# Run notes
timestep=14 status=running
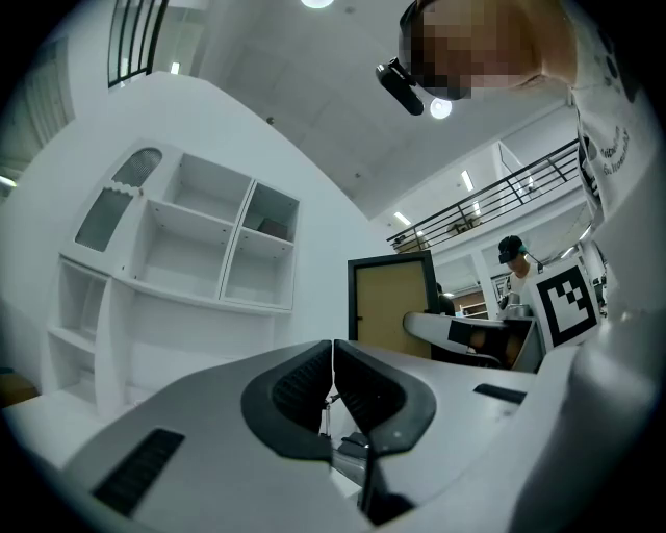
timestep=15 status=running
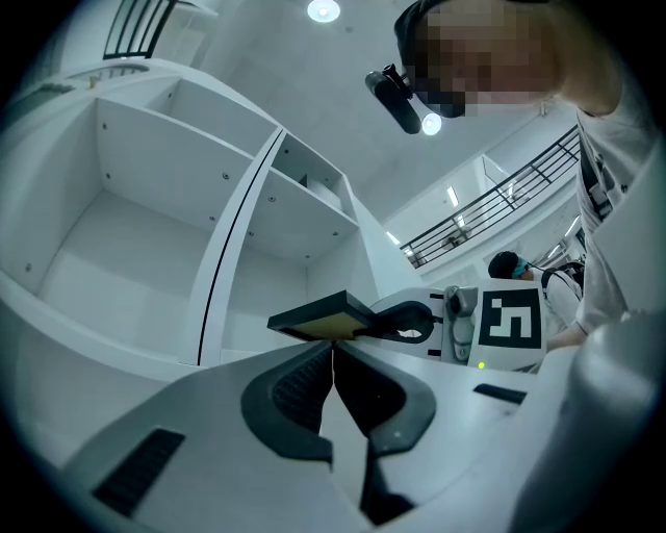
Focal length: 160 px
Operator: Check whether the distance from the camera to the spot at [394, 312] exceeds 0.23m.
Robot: no
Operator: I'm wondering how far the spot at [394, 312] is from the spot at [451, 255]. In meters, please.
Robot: 4.00m
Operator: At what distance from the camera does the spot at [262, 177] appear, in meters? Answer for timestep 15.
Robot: 0.24m
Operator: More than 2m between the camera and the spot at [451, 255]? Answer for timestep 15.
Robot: yes
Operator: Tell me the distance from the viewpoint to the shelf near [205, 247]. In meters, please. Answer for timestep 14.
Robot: 0.73m
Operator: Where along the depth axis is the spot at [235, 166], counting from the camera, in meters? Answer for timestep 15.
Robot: 0.25m
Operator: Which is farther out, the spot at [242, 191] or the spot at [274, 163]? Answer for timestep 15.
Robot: the spot at [274, 163]
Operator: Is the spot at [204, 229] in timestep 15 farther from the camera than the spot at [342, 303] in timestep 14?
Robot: no
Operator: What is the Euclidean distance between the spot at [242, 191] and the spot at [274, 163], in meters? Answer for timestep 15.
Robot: 0.45m
